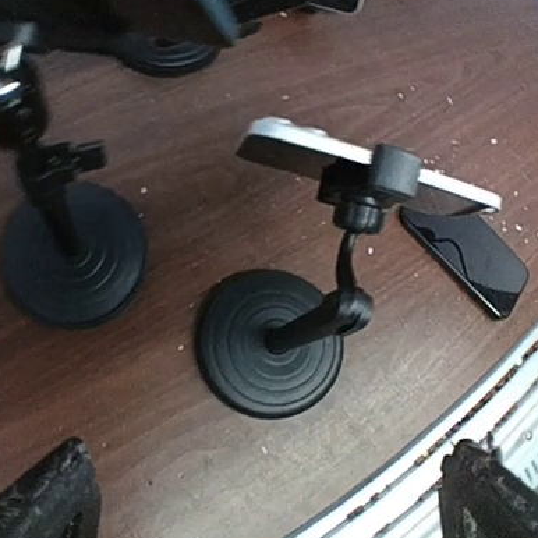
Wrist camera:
In the eye-in-hand camera, how far vertically is the white-edged phone at (282, 144) from the gripper's approach line? A rough figure will do. Write numbers in words. Answer: Three centimetres up.
What's the forward offset of the white-edged phone at (282, 144) from the fingertips along the tool axis? A rough figure will do. Write numbers in words. Answer: Fifteen centimetres.
